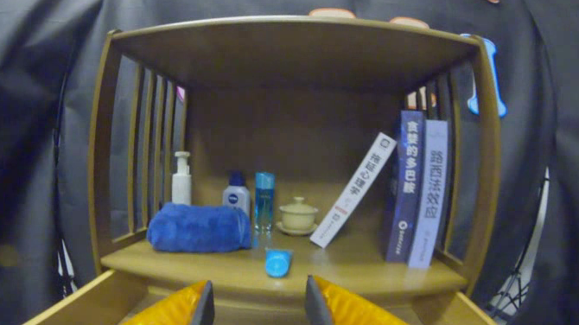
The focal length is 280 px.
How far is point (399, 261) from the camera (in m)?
0.39
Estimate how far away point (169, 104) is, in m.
0.58
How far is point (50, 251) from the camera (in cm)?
59.6
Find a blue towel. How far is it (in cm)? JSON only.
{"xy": [188, 228], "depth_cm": 42.3}
